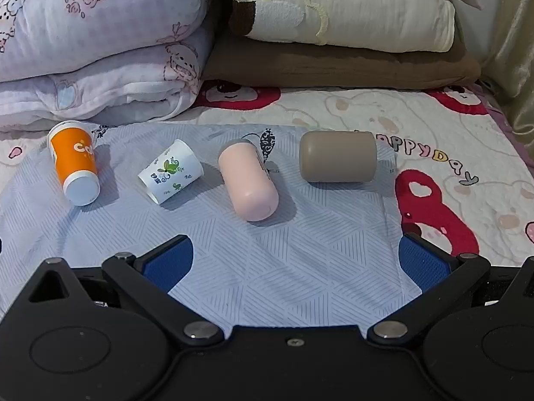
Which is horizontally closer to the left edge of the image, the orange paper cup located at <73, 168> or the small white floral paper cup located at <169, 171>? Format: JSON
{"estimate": "the orange paper cup"}
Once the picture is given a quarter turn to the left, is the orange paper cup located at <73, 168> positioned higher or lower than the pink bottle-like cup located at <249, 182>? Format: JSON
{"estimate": "lower"}
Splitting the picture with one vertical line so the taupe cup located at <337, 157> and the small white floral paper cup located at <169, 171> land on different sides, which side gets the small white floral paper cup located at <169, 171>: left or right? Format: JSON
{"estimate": "left"}
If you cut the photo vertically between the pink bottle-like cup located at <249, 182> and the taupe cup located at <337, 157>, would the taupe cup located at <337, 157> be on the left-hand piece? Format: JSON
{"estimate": "no"}
